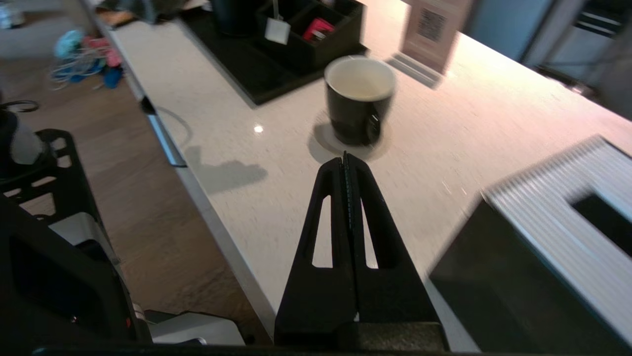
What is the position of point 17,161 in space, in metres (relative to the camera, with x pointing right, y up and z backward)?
(-0.449, 0.026, -0.475)

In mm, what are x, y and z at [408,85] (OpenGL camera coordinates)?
(157, 162, -552)

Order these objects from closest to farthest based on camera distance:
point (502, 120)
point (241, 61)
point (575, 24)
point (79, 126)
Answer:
point (502, 120), point (241, 61), point (575, 24), point (79, 126)

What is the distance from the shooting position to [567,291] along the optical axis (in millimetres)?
190

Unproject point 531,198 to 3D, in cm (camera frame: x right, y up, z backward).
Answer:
(15.2, -1.3, -22.7)

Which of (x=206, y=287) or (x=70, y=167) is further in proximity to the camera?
(x=206, y=287)

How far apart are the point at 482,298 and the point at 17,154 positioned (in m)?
0.632

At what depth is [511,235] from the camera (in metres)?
0.215

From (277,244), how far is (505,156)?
337 mm

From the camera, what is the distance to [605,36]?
110.9 cm

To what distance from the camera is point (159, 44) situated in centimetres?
65.7

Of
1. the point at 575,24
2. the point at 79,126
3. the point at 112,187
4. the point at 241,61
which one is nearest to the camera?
the point at 241,61

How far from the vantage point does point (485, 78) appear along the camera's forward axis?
0.556 meters

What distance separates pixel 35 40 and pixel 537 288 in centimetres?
347.7

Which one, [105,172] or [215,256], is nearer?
[215,256]

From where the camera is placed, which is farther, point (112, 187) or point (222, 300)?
point (112, 187)

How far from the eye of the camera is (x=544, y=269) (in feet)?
0.654

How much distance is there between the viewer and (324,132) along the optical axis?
486 mm

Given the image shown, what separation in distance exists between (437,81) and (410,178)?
0.225 m

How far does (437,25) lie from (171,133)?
455 millimetres

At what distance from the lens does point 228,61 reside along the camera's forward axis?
0.601 meters

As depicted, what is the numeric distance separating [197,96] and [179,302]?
974mm

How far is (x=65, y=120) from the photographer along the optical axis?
190.8 centimetres
